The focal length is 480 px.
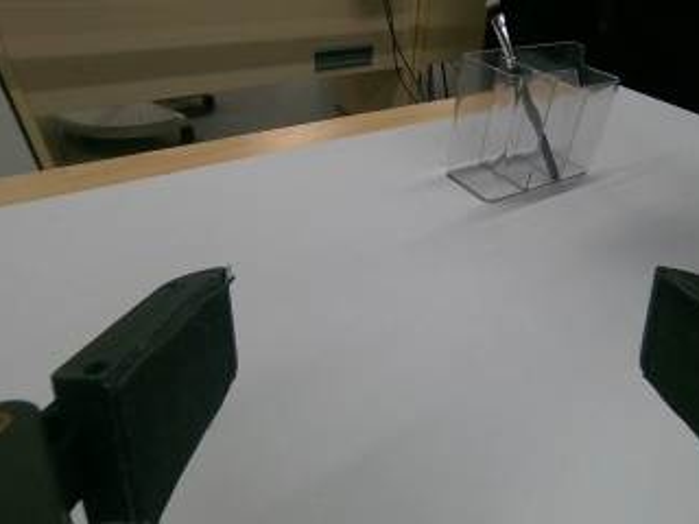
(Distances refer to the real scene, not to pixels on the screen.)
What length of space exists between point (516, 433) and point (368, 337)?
0.09 m

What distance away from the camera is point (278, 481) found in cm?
19.7

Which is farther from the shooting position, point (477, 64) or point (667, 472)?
point (477, 64)

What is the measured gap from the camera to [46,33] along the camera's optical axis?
1.17m

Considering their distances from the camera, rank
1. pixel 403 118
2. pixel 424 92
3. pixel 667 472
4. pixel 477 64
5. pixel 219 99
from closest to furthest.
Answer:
pixel 667 472 → pixel 477 64 → pixel 403 118 → pixel 424 92 → pixel 219 99

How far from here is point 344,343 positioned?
257 millimetres

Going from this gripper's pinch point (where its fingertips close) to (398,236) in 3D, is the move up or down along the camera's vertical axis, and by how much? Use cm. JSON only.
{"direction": "up", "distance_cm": 2.5}

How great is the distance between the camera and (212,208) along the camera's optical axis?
365 mm

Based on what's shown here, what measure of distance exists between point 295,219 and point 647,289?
245 mm

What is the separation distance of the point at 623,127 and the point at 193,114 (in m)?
1.95

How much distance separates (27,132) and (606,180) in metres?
1.37

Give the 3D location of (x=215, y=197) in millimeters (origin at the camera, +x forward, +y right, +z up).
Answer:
(376, -103, 50)

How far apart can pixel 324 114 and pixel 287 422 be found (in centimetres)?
207.0

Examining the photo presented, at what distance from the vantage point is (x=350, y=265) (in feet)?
1.02

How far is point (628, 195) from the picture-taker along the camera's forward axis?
1.277ft

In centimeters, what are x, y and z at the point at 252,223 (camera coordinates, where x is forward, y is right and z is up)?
(35.0, -6.9, 2.8)

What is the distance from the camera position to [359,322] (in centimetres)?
27.1

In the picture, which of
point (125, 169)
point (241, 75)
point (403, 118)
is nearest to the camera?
point (125, 169)

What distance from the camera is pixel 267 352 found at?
0.829 ft

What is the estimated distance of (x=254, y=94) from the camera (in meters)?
2.32

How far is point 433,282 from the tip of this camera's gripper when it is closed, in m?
0.19

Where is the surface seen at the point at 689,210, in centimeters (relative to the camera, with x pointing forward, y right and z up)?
(37.0, 28.3, 4.3)

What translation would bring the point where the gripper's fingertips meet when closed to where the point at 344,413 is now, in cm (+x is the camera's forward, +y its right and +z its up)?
(11.0, -2.1, -6.3)

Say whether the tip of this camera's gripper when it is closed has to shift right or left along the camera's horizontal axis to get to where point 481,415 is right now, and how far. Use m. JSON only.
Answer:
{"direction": "right", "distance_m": 0.044}

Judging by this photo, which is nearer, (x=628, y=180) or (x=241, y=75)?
(x=628, y=180)

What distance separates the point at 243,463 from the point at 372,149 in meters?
0.32

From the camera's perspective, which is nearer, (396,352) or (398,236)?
(396,352)
